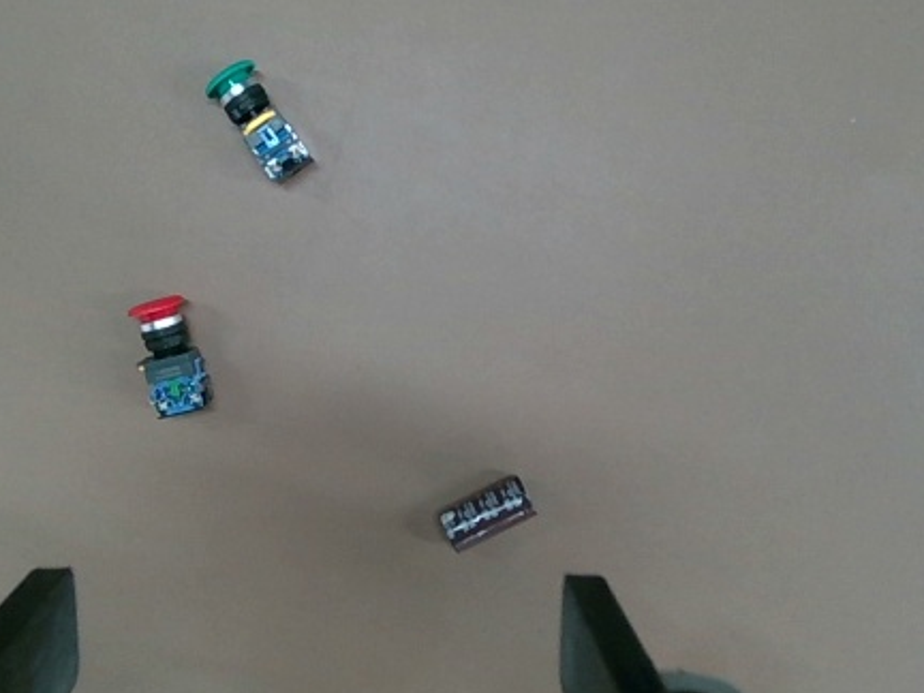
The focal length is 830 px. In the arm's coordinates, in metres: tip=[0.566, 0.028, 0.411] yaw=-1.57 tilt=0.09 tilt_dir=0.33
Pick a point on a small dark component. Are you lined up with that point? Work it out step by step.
Small dark component: pixel (497, 505)
Going straight down, the gripper lands at: (379, 362)
Error right in the picture: about 0.079 m
Error up in the picture: about -0.096 m
Picture right, in the arm's axes = (cos(yaw), sin(yaw)) = (cos(-1.57), sin(-1.57)) = (0.001, -1.000)
Picture up, in the arm's axes = (-sin(yaw), cos(yaw)) = (1.000, 0.001)
Move = error right * picture right + error up * picture up = 0.079 * (0.001, -1.000) + (-0.096) * (1.000, 0.001) = (-0.096, -0.079) m
New position = tip + move = (0.566, 0.028) + (-0.096, -0.079) = (0.470, -0.051) m
Distance to move = sqrt((-0.096)^2 + (-0.079)^2) = 0.124 m
Lined up (within 0.02 m)? 0.124 >= 0.02, so no
